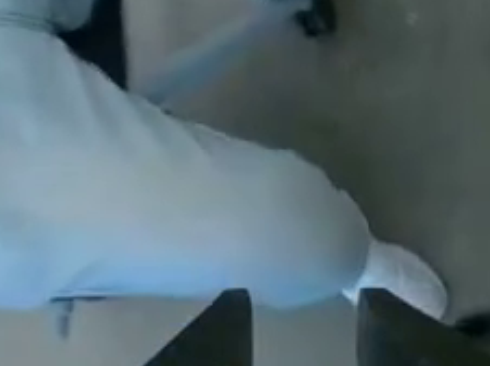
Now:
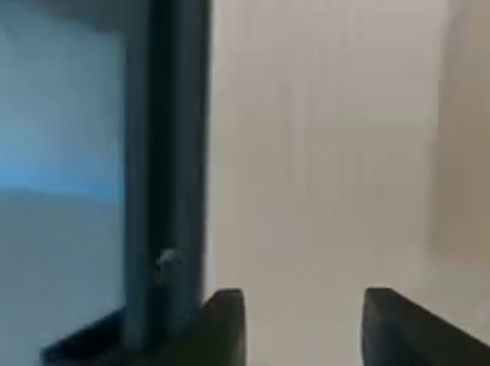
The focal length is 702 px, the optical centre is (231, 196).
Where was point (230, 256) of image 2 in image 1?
out of view
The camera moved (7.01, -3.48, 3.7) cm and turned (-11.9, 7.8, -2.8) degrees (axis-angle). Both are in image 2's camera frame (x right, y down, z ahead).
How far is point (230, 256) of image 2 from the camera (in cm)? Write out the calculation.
Match in image 1: out of view, so can't triangulate
Depth ~ 14.4 cm
